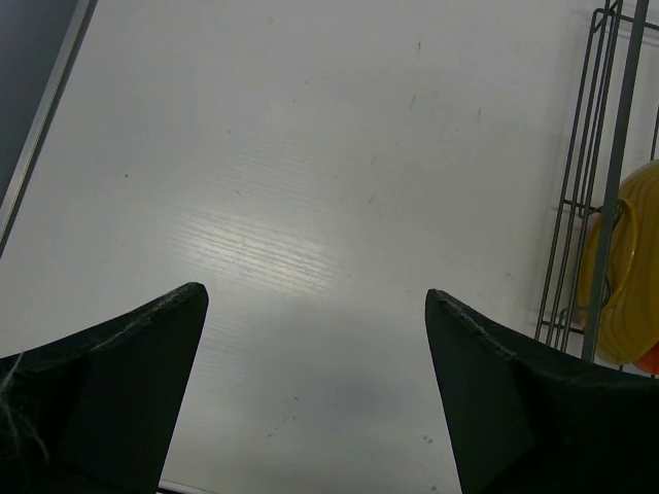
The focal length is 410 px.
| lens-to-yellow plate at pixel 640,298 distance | 24.5 centimeters |
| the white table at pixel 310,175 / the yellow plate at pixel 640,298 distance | 25.6 centimeters |
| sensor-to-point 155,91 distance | 35.9 centimeters |
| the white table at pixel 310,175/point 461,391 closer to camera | point 461,391 |
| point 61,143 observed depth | 34.8 centimeters |
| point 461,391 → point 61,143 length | 38.3 centimeters |
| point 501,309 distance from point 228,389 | 24.6 centimeters |
